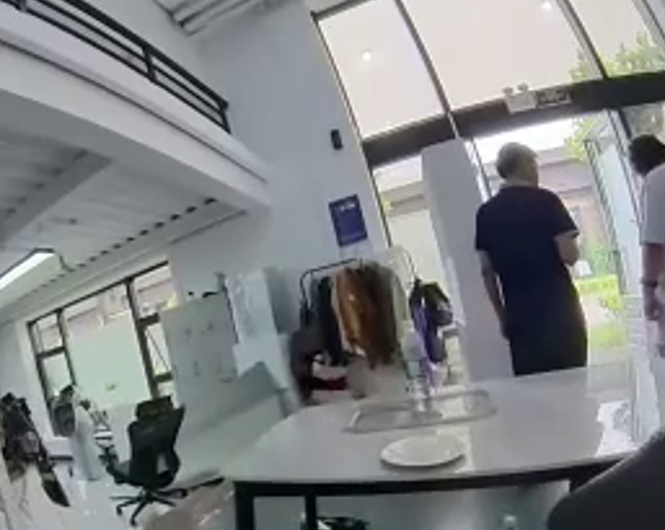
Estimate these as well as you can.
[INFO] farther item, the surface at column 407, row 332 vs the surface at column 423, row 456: surface at column 407, row 332
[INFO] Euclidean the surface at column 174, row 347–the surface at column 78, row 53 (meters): 2.979
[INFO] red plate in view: NO.
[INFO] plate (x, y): column 420, row 453
